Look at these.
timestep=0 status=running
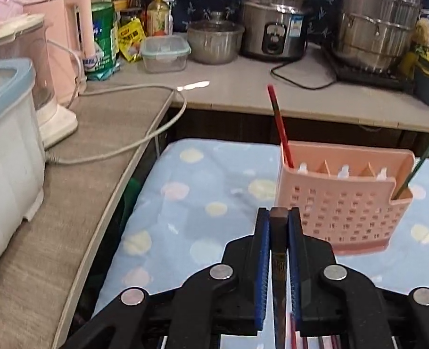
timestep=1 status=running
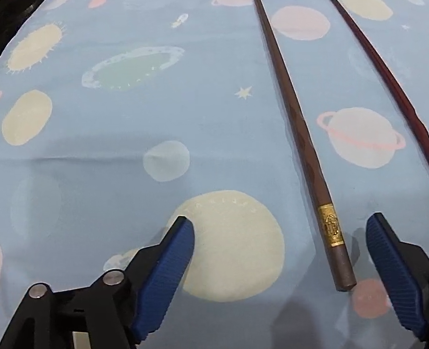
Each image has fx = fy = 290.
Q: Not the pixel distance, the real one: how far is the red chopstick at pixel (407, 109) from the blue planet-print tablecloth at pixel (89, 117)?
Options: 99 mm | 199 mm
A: 199 mm
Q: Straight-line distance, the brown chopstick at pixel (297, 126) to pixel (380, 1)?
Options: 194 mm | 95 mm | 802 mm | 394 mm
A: 194 mm
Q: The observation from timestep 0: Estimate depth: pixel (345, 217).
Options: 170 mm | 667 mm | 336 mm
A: 336 mm
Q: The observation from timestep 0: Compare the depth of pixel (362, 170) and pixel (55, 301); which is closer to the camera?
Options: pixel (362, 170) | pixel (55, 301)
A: pixel (55, 301)
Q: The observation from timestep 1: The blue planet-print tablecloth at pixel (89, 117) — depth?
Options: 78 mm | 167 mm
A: 167 mm
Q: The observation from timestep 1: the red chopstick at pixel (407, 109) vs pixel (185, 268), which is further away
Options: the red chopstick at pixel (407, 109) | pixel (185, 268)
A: the red chopstick at pixel (407, 109)
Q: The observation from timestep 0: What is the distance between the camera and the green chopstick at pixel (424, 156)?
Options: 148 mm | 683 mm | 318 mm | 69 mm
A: 318 mm
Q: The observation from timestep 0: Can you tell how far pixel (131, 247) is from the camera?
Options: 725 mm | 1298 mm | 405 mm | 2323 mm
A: 405 mm
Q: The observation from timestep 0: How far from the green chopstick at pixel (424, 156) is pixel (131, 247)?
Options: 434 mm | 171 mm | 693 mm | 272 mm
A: 434 mm
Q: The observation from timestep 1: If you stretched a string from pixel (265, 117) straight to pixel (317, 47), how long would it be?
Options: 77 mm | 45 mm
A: 77 mm
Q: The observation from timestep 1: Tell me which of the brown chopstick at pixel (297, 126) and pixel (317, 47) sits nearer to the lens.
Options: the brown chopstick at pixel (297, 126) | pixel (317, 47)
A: the brown chopstick at pixel (297, 126)
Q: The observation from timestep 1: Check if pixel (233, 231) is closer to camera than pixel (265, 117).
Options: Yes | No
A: Yes
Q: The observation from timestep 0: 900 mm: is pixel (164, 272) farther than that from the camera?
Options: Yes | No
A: No
